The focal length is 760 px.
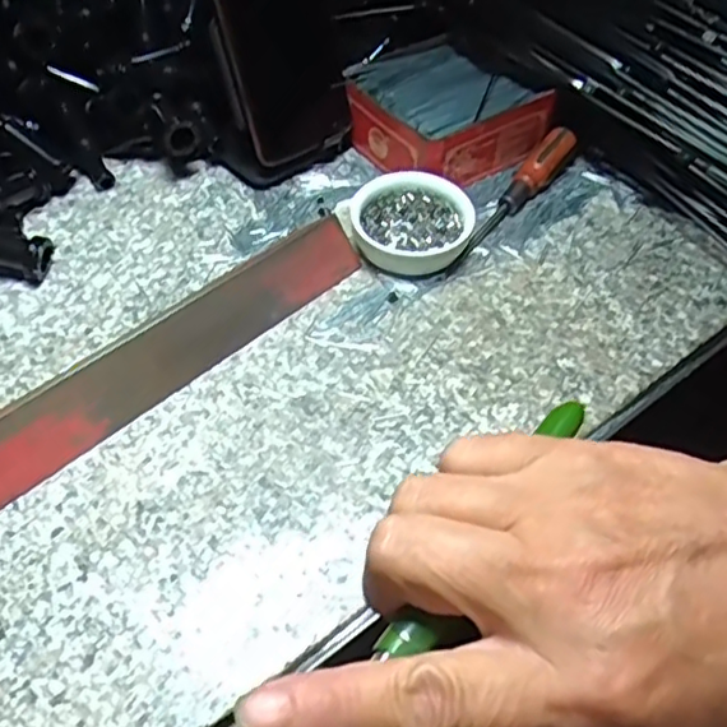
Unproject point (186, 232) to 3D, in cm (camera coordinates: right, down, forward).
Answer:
(-11.1, -8.2, 47.5)

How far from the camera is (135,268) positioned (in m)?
0.452

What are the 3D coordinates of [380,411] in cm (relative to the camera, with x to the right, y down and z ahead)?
(0.9, 2.5, 39.4)

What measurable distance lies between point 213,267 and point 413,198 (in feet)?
0.433

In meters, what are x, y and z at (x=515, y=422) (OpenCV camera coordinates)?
(0.079, 0.031, 0.392)

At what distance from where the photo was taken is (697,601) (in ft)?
0.581

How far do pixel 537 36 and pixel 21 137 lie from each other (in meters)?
0.348

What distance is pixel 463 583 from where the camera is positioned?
0.179m

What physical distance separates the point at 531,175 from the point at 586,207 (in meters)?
0.045

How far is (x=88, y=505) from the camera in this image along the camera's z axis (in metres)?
0.350

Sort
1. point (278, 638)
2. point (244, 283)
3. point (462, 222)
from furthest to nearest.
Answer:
point (462, 222) > point (244, 283) > point (278, 638)

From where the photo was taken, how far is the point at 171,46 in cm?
52.7

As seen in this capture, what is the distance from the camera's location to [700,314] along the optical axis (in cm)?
44.4

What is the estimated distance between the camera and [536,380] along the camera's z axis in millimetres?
409

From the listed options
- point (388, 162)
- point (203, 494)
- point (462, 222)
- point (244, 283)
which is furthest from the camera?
point (388, 162)

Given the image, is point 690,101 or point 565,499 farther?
point 690,101

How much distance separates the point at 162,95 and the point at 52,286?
0.496 ft

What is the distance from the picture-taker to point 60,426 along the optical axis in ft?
1.185

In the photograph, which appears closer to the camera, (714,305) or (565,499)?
(565,499)

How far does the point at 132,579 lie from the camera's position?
328 millimetres

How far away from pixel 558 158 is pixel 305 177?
0.168m

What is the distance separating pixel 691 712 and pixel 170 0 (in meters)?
0.539

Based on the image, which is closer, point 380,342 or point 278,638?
point 278,638
